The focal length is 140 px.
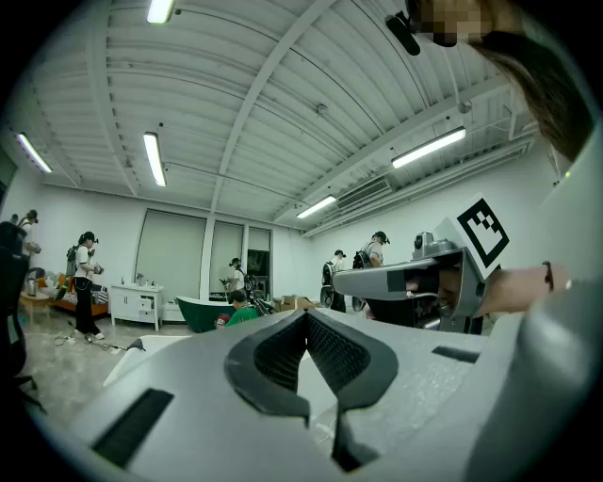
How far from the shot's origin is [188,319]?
2074 millimetres

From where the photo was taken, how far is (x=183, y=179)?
7.349ft

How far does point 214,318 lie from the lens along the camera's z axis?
7.604 ft

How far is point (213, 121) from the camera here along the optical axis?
1.332 meters

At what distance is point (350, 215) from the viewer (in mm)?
3462

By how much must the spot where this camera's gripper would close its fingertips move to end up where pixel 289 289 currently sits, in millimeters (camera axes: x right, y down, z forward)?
(-408, 1452, 4060)

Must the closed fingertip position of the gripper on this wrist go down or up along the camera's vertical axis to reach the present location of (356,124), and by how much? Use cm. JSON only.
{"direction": "up", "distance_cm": 161.4}

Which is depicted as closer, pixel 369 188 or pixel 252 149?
pixel 252 149

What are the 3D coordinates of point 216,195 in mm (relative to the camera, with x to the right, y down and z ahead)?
(-1860, -963, 2708)

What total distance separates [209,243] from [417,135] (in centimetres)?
471.8

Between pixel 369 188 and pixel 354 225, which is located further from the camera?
pixel 354 225

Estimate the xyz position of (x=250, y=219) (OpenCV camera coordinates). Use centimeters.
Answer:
(-156.0, -60.1, 404.1)

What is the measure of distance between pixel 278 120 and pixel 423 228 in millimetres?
3297

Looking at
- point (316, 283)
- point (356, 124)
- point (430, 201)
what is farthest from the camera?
point (316, 283)

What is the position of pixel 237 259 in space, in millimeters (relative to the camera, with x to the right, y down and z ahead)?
(-1689, 504, 3491)

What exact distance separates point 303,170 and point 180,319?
4.100m

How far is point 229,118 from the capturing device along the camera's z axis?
4.398ft

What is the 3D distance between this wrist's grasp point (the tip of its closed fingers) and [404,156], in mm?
2385

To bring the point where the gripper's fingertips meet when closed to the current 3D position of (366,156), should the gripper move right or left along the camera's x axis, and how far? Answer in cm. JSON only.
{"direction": "right", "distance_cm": 95.4}

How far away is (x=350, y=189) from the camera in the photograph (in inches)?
113.19

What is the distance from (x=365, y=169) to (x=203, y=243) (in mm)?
4019

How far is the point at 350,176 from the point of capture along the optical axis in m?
2.612

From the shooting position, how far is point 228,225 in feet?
12.128

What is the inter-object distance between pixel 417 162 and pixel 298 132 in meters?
2.271

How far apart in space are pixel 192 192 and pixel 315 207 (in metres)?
2.856

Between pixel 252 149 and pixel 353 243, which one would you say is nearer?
pixel 252 149

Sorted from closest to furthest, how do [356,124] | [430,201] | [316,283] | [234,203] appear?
[356,124], [430,201], [234,203], [316,283]
